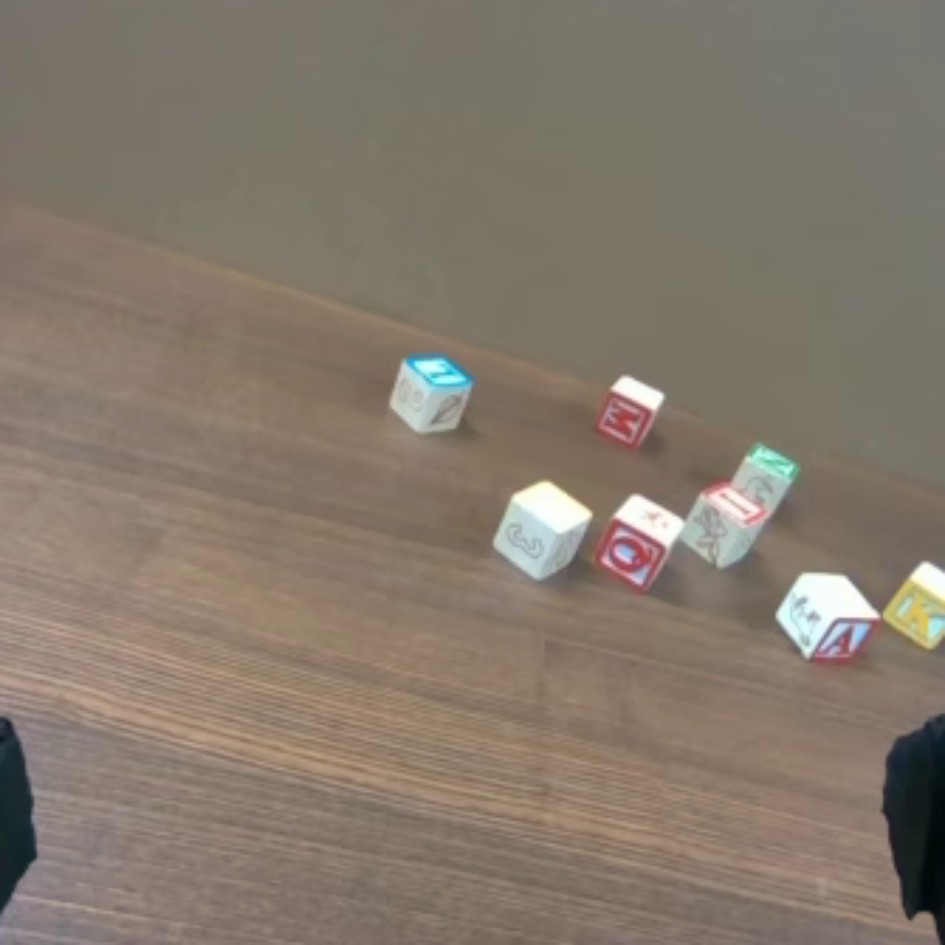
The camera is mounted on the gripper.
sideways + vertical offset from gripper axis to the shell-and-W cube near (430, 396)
27 mm to the left, then 125 mm down

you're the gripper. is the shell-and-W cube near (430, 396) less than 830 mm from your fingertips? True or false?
True

